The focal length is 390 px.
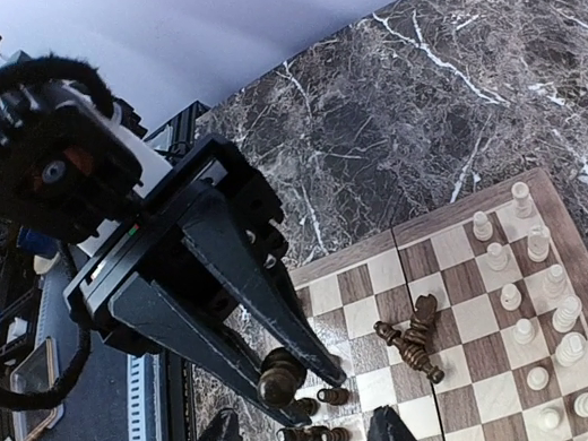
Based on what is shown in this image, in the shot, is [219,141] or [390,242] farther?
[390,242]

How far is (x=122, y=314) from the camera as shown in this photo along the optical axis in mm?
127

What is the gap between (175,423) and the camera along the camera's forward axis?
0.395m

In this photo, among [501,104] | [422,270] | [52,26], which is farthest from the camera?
[52,26]

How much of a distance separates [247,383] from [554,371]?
218mm

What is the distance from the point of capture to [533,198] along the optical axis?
27.0cm

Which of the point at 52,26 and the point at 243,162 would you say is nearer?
the point at 243,162

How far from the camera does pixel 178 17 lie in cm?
54.8

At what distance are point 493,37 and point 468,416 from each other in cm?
40.8

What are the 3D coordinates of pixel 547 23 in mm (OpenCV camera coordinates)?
(300, -238, 352)

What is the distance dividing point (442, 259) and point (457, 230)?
0.027 metres

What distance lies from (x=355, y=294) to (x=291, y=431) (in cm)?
12.7

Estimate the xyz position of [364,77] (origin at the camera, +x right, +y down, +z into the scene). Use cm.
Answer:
(9.1, -18.5, 47.3)

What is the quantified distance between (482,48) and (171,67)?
1.657 ft

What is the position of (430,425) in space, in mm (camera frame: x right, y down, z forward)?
(97, 147, 239)

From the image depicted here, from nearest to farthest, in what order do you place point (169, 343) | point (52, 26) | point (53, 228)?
point (53, 228) → point (169, 343) → point (52, 26)

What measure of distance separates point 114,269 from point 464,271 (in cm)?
24.6

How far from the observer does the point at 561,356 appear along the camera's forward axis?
0.628 ft

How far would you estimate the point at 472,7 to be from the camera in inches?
16.84

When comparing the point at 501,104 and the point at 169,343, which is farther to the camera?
the point at 501,104

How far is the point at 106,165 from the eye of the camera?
10.7 cm

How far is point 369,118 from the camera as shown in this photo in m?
0.437

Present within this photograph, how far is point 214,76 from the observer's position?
65.5 cm
